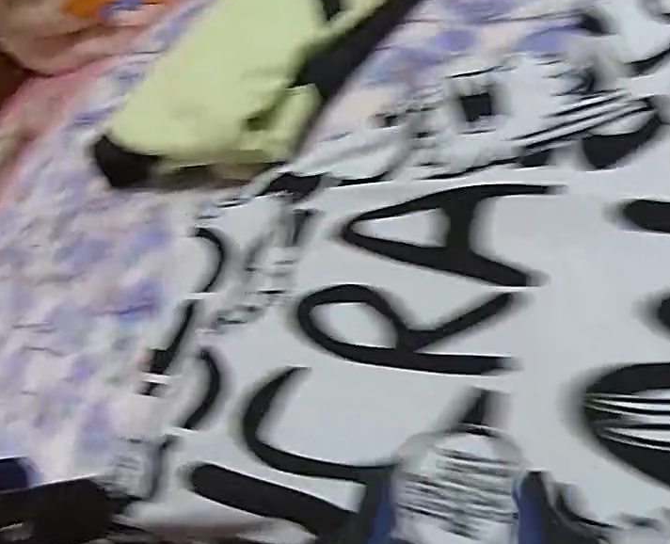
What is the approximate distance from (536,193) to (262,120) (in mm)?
217

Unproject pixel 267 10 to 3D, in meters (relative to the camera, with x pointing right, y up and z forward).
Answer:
(-0.074, 0.250, 0.515)

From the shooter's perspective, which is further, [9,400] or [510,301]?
[9,400]

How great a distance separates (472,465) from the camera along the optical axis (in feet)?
0.653

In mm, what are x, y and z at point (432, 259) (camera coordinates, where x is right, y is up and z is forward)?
(45, 6, 268)

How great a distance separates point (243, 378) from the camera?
281mm

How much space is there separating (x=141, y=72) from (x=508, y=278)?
2.141 feet

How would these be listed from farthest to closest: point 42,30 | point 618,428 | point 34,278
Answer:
point 42,30
point 34,278
point 618,428

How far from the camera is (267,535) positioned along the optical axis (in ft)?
0.725

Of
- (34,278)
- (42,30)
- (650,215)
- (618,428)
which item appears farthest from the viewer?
(42,30)

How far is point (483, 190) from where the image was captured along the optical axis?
0.277 meters

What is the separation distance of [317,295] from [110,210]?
31.8 centimetres

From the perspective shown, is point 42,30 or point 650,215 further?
point 42,30

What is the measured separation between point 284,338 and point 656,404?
0.175 m

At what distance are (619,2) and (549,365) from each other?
24.4 centimetres

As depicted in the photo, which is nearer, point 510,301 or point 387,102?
point 510,301

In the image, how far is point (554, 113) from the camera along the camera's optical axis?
11.03 inches

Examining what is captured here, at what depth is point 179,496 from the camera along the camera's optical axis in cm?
25.5

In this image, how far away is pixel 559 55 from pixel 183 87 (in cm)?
32.1

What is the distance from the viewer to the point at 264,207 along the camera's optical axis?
0.353m

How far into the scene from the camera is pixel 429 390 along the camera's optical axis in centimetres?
22.8

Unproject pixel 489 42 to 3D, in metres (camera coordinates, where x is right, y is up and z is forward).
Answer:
(0.103, 0.166, 0.378)

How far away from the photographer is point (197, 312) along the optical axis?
1.086 ft
